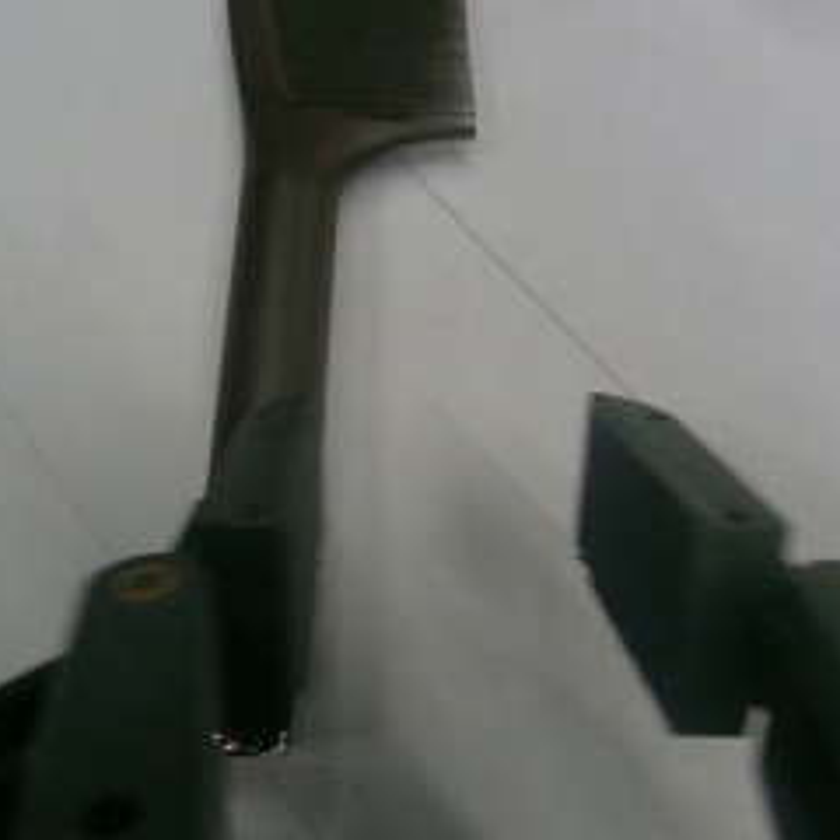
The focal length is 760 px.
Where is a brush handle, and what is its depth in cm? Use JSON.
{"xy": [274, 365], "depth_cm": 13.8}
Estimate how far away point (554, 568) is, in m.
0.14
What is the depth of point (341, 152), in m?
0.15
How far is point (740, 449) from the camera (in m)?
0.14
